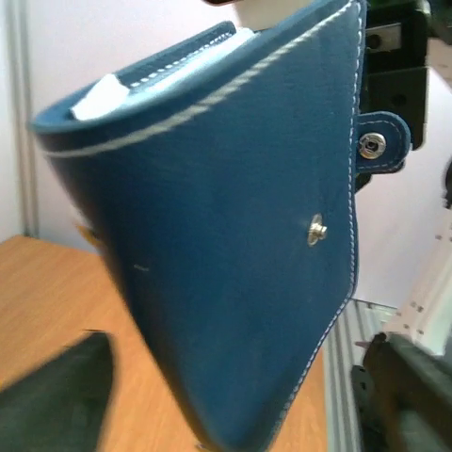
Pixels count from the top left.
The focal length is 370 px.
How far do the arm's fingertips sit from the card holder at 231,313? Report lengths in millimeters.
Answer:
22mm.
